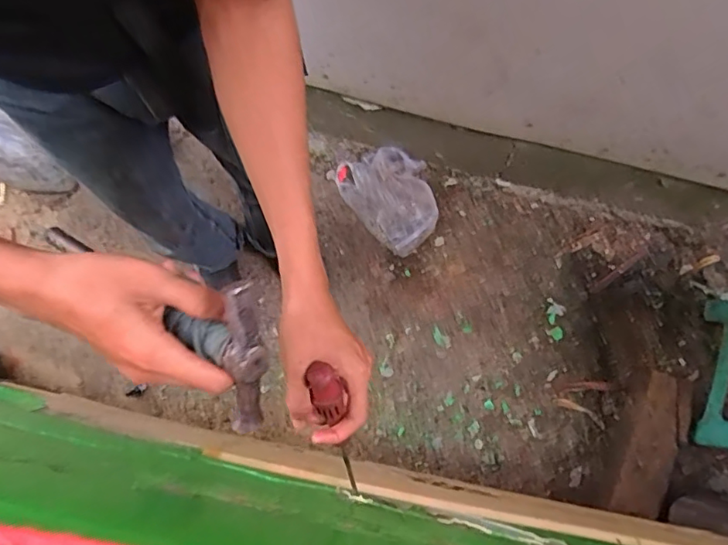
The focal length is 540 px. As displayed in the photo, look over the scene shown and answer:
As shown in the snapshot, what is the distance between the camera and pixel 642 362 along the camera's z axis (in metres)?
1.22

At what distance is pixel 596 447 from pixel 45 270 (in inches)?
46.39

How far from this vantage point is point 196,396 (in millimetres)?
1285

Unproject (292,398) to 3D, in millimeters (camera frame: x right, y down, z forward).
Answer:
(-58, 103, 444)

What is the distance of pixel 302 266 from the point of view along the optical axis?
45.1 cm

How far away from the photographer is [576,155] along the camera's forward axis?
109.1 centimetres

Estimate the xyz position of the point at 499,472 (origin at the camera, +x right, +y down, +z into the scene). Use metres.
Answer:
(0.303, 0.448, 1.202)

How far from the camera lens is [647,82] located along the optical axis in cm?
83.9

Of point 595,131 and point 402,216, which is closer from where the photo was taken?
point 595,131

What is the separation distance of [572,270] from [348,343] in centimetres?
96.2

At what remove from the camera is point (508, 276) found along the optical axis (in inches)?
50.78

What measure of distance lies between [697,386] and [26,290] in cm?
130.2

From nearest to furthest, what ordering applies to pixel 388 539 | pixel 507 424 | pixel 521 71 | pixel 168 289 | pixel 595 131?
pixel 168 289
pixel 388 539
pixel 521 71
pixel 595 131
pixel 507 424

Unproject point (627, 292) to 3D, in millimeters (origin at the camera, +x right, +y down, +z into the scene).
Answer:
(619, 47, 1258)

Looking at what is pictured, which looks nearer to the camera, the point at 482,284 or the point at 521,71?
the point at 521,71

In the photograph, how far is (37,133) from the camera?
627 mm

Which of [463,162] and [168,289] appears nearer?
[168,289]

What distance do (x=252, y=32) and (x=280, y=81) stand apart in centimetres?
4.1

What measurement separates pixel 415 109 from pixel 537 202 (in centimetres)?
41.2

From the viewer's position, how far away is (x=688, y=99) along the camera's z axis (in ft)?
2.76

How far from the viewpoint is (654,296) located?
1249 mm

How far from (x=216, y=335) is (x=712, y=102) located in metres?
0.85

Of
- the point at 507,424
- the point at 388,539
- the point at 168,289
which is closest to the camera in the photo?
the point at 168,289
